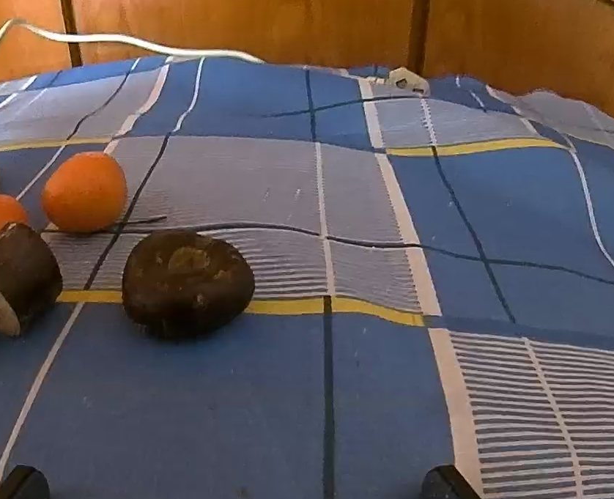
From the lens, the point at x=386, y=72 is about 46.5 cm away.
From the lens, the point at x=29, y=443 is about 10.2 cm away.
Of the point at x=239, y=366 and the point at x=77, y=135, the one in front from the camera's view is the point at x=239, y=366.
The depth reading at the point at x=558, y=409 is 13.3 cm.
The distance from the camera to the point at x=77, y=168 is 18.0 cm.
